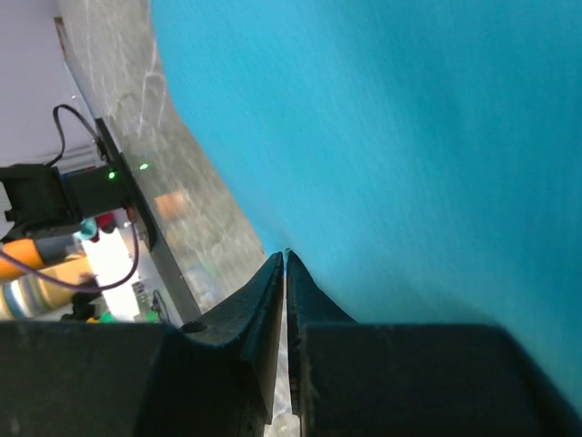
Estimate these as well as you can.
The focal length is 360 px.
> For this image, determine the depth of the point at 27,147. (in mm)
The point at 27,147 sits about 706mm away.
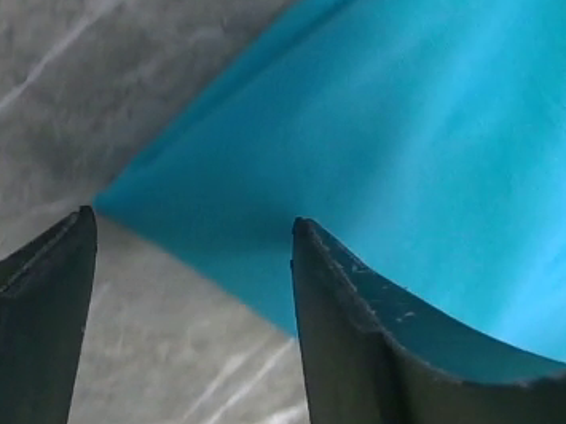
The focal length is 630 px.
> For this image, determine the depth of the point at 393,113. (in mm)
The point at 393,113 sits about 159mm away.
